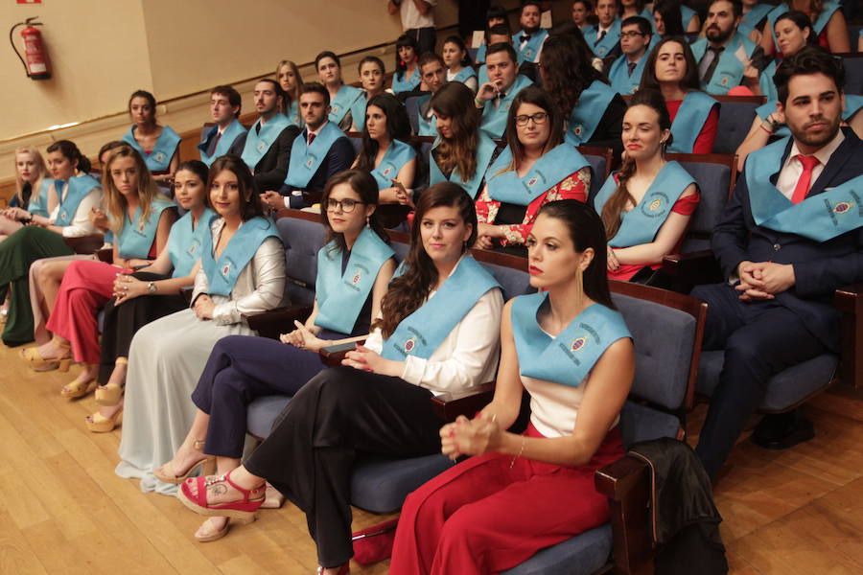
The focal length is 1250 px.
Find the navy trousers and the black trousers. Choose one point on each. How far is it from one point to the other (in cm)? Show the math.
Navy trousers: at (745, 362), depth ~ 393.4 cm
Black trousers: at (338, 444), depth ~ 370.3 cm
Offset in the image plane ~ 128.6 cm
Depth offset = 393.4 - 370.3 = 23.1 cm
Distance = sqrt(offset in the image plane**2 + depth offset**2) = sqrt(128.6**2 + 23.1**2) = 130.7 cm
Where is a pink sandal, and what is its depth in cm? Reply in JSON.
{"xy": [221, 508], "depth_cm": 406.2}
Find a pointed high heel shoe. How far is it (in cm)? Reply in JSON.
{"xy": [178, 479], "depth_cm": 442.1}
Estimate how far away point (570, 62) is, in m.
5.823
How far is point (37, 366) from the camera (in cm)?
586.6
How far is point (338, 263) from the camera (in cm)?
456.4
